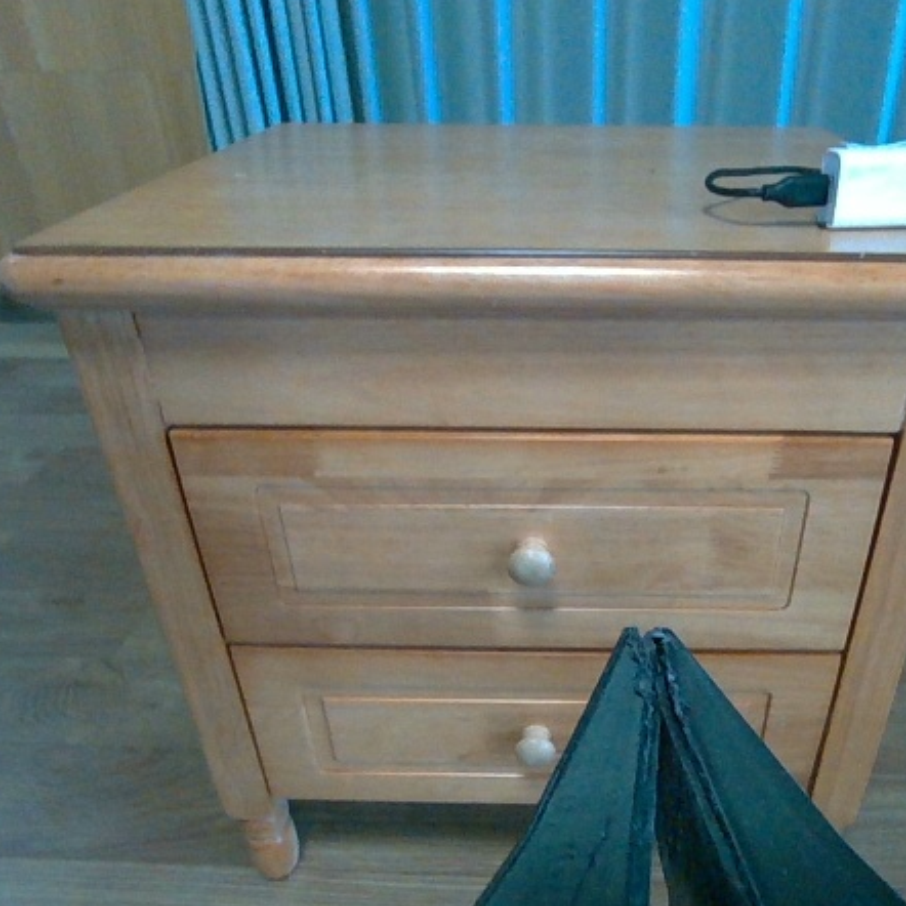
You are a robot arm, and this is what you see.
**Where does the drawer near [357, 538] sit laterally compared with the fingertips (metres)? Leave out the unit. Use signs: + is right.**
-0.12

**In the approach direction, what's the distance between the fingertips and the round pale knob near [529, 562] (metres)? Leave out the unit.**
0.28

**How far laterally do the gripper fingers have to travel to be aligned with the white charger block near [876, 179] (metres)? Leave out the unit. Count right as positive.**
0.15

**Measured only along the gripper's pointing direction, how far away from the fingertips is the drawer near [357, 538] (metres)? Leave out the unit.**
0.30

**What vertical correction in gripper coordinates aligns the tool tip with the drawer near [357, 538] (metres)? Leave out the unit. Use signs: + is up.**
-0.19

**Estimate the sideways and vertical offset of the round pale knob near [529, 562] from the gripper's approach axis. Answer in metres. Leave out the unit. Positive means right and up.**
(-0.03, -0.20)

